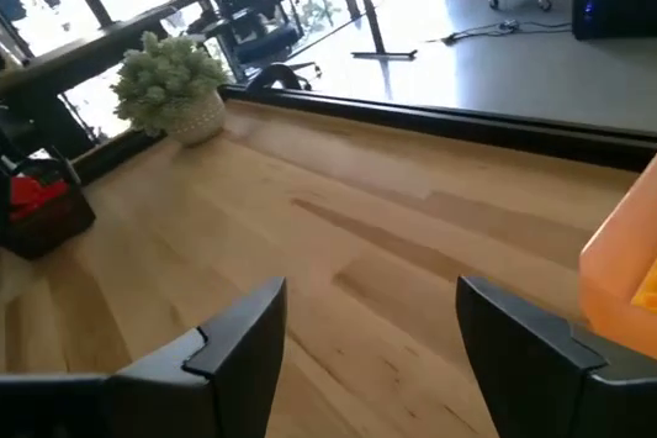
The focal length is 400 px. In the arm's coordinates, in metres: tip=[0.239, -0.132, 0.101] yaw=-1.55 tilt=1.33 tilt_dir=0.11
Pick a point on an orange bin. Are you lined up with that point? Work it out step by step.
Orange bin: pixel (652, 258)
Spot straight below the gripper: below the image
Offset right in the image ~ 0.119 m
Offset up in the image ~ 0.070 m
Image right, in the arm's axes = (cos(yaw), sin(yaw)) = (cos(-1.55), sin(-1.55)) = (0.021, -1.000)
Image up, in the arm's axes = (-sin(yaw), cos(yaw)) = (1.000, 0.021)
Move = offset right * image right + offset up * image up = 0.119 * (0.021, -1.000) + 0.070 * (1.000, 0.021) = (0.072, -0.118) m
Goal = tip + move = (0.239, -0.132) + (0.072, -0.118) = (0.311, -0.250) m
Distance to move = sqrt(0.072**2 + (-0.118)**2) = 0.138 m
Lined up (within 0.02 m)? 0.138 >= 0.02, so no
